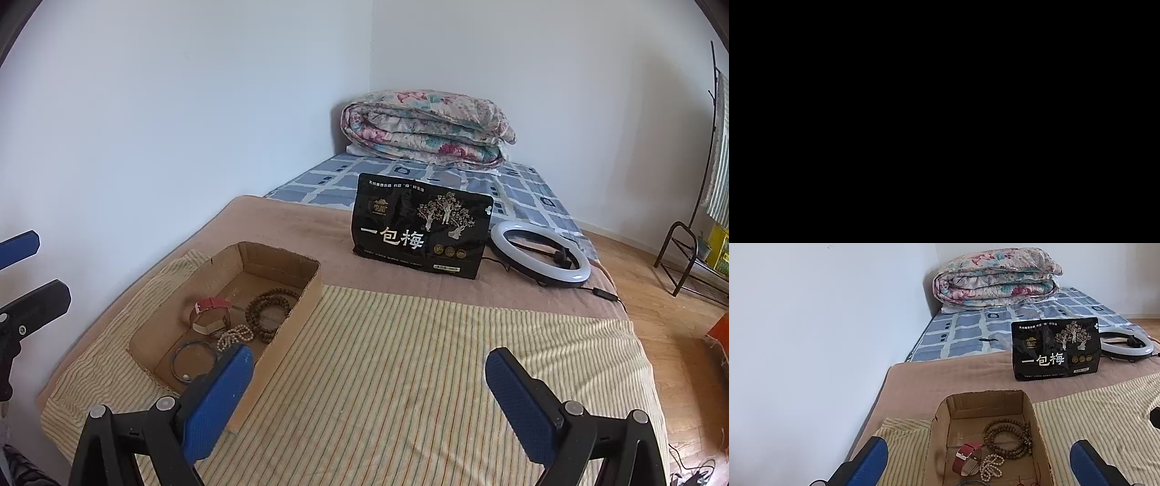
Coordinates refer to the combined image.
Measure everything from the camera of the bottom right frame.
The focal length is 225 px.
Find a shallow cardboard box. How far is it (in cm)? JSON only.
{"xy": [936, 460], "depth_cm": 34.8}
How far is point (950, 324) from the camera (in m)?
1.094
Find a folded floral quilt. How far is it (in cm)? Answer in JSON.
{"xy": [998, 276], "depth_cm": 116.5}
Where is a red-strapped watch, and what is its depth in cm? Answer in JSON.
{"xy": [967, 457], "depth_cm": 32.3}
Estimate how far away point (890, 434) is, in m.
0.458
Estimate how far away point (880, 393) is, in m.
0.624
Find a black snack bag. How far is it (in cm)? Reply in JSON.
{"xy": [1056, 349], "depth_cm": 54.1}
